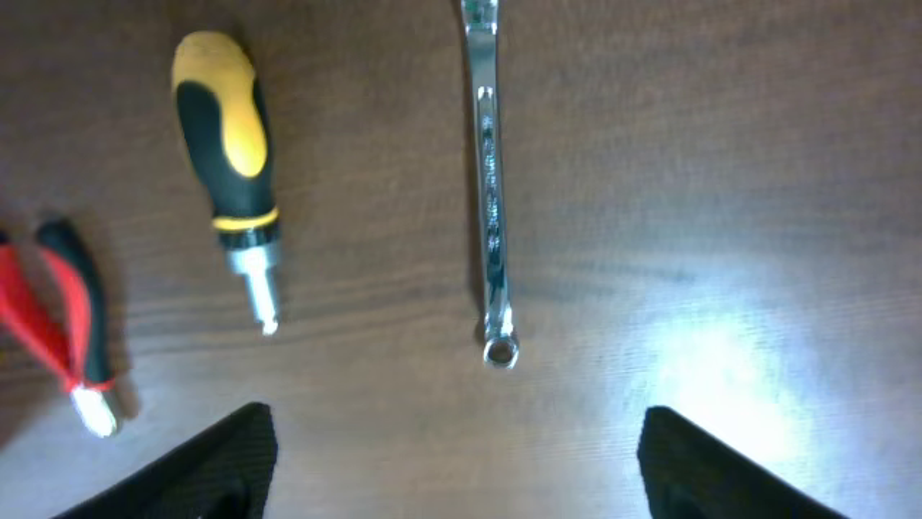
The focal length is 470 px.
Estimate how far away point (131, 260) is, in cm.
21.2
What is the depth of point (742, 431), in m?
0.216
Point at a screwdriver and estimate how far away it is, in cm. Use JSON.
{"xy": [216, 85], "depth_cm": 15.6}
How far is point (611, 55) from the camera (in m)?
0.170
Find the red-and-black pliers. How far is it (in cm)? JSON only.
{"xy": [72, 353], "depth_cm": 21.9}
